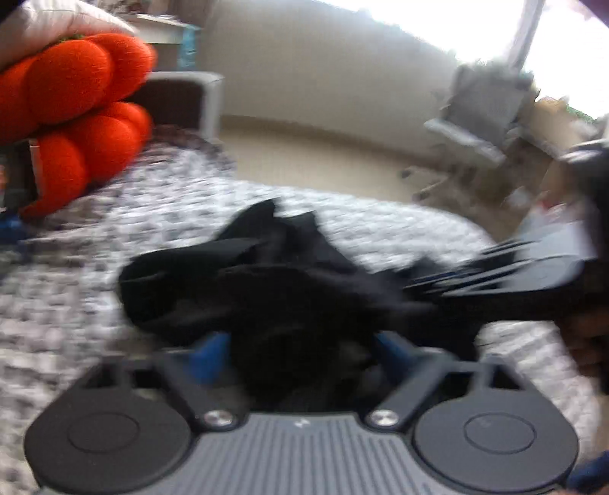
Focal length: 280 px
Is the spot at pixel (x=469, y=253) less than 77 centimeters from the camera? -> yes
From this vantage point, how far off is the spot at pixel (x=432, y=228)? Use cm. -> 46.3
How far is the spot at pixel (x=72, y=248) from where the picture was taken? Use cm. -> 24.8
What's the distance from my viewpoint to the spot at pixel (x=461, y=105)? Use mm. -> 1515
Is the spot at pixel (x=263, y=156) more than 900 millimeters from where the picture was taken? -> yes
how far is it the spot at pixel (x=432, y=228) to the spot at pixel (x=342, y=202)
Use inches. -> 6.6
